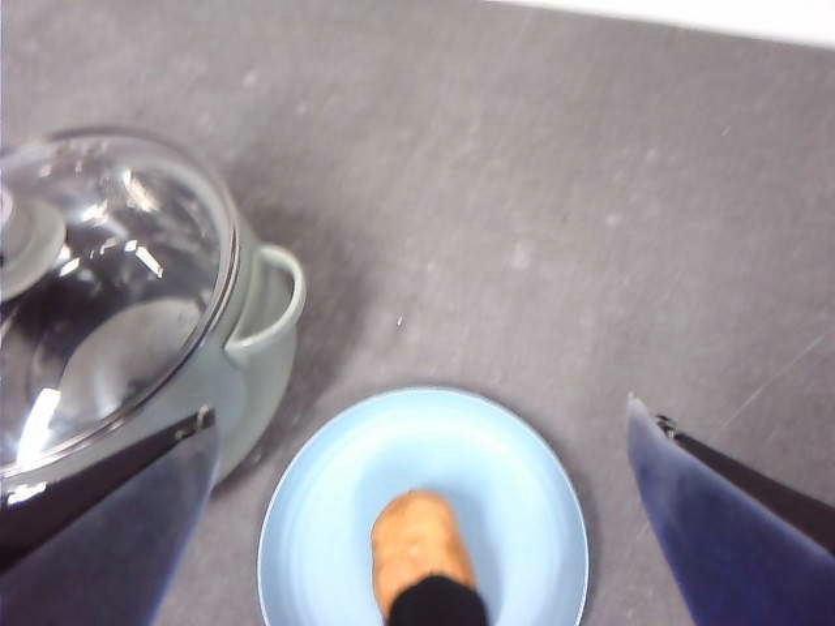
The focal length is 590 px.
Is the plate at <326, 522> positioned to the left or right of the gripper in this frame? Tell me briefly. Going by the photo, left.
To line the tool tip up with the plate at <326, 522>, do you move up or down in the image? Tell me briefly. It's down.
How far from the camera would you say the plate at <326, 522> is in millimeters? Tell me briefly. 387 millimetres, roughly.
